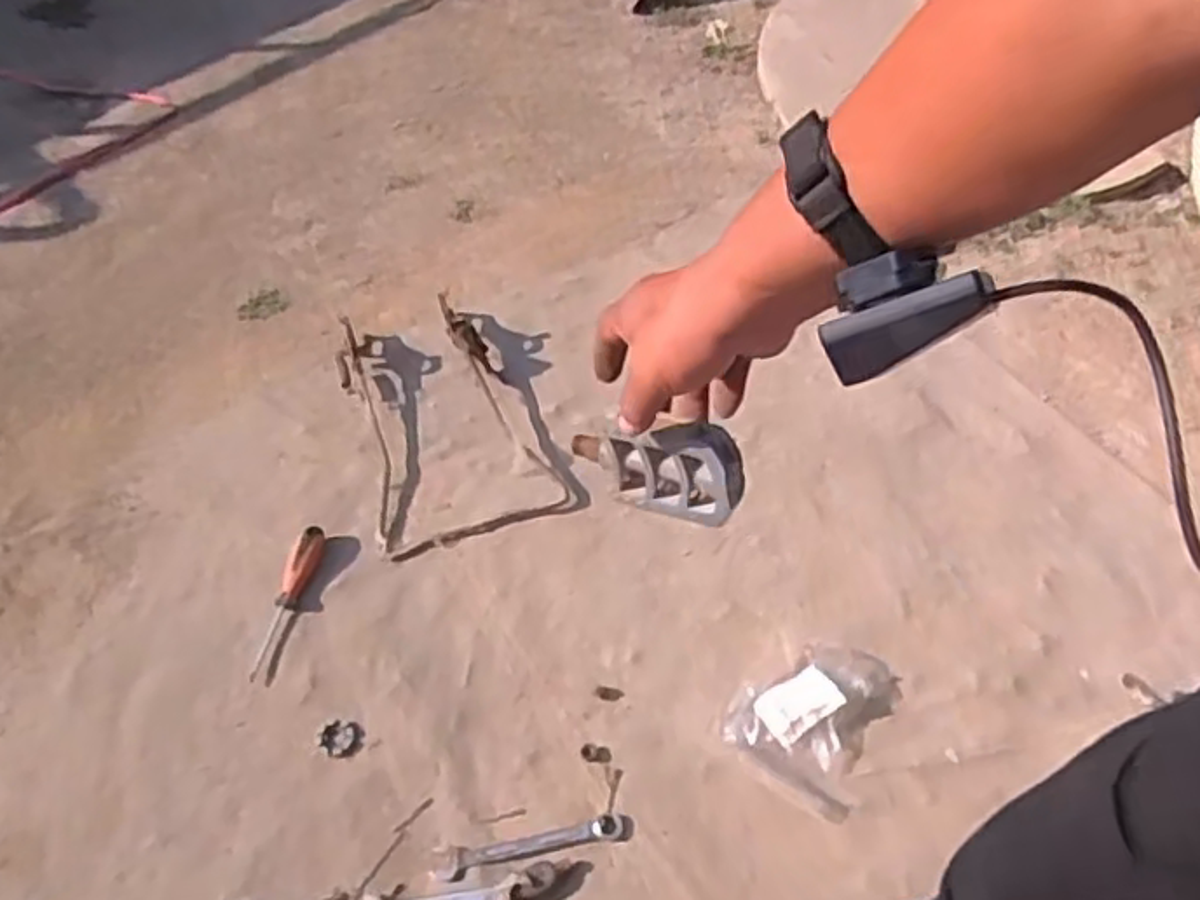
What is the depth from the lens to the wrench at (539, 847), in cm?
102.0
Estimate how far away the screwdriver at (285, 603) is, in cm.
118.7
